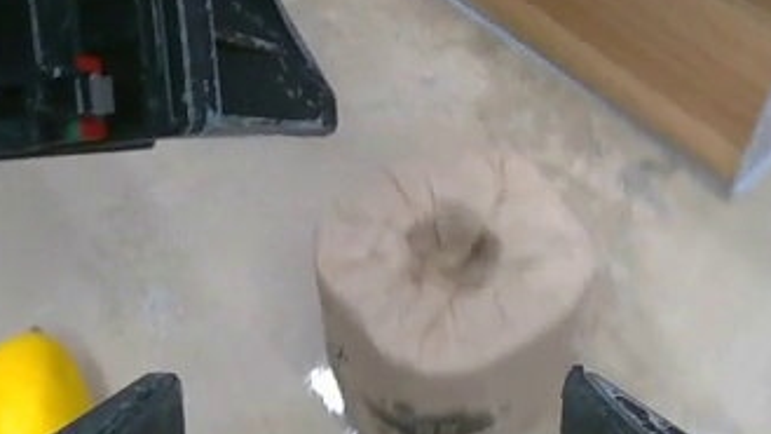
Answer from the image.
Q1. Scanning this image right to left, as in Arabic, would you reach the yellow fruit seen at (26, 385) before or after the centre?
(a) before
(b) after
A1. b

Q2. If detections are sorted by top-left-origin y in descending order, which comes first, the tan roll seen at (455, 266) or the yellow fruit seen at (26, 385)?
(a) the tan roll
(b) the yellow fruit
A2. b

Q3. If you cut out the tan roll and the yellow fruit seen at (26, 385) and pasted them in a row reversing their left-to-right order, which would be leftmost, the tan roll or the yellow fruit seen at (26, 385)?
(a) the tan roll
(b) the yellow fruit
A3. a

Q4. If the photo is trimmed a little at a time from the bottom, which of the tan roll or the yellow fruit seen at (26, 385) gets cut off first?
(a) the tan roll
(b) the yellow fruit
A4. b

